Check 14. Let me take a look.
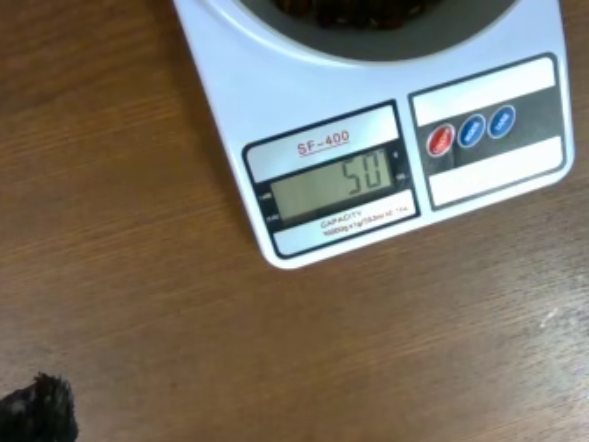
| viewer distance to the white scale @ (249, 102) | 23.3 centimetres |
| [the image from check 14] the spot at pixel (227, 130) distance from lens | 23.5 centimetres |
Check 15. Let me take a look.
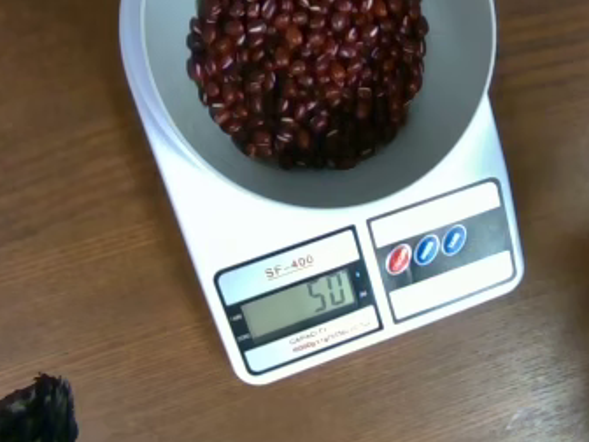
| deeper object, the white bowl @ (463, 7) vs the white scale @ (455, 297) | The white scale |
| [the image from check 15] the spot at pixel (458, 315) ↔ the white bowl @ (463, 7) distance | 16.1 centimetres |
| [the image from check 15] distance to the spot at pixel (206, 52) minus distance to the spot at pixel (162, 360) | -6.1 centimetres |
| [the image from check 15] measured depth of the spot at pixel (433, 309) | 27.8 centimetres |
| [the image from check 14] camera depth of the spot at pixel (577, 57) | 25.9 centimetres |
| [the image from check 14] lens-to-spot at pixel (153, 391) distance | 28.9 centimetres |
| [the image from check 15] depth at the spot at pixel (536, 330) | 30.3 centimetres |
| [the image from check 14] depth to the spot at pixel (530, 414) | 31.1 centimetres |
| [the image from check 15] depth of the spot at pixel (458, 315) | 29.7 centimetres |
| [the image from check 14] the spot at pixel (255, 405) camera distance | 29.6 centimetres |
